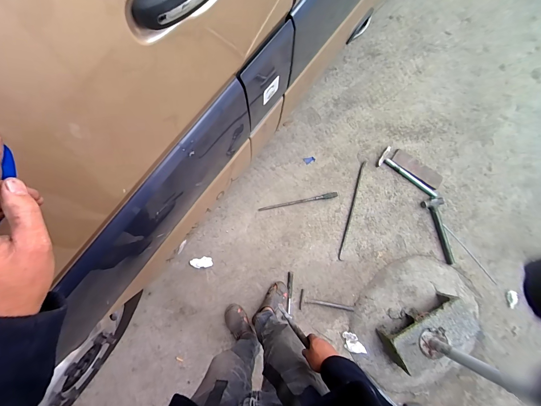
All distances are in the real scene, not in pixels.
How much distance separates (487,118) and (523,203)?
543mm

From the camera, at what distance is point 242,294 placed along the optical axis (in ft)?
4.583

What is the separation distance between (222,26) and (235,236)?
111.6 centimetres

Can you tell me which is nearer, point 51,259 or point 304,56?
point 51,259

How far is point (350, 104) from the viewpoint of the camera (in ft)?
5.143

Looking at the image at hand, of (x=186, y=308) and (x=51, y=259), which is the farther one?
(x=186, y=308)

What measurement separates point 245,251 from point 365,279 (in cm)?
67.0

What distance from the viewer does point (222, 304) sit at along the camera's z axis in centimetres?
136.9

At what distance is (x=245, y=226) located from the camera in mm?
1453

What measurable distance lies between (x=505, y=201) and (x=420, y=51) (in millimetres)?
1031

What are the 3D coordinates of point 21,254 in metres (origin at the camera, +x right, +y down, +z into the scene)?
(-0.198, 0.041, 0.212)

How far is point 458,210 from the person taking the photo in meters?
1.488

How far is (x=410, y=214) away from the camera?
4.906 feet

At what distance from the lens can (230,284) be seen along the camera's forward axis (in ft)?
4.532

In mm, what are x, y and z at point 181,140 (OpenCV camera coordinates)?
(-161, -113, 485)

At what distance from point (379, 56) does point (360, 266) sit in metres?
1.229

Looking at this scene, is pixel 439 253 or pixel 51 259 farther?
pixel 439 253

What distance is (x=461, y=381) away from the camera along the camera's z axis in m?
1.373

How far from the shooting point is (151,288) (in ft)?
4.436

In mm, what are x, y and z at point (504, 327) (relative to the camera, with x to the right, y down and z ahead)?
(1260, 670, 1437)

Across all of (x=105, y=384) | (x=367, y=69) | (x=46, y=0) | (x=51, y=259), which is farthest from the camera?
(x=367, y=69)

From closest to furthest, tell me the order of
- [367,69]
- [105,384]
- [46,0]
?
[46,0], [105,384], [367,69]

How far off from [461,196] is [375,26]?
1.128 m
